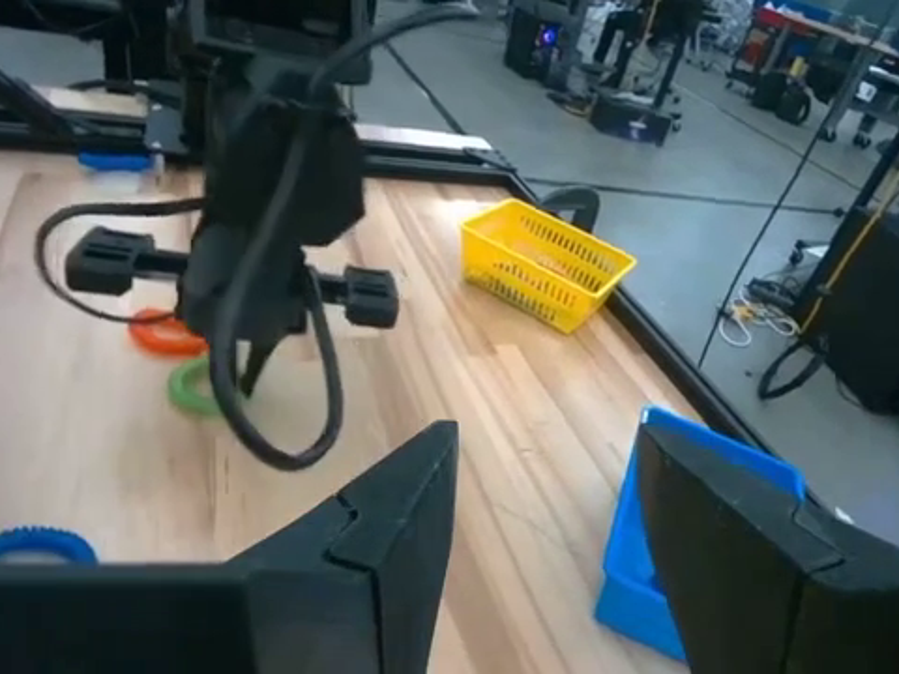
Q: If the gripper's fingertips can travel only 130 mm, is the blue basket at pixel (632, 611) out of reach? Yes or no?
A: yes
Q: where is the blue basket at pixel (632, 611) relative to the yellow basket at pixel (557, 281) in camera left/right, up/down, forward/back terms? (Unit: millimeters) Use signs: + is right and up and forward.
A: [19, -196, -223]
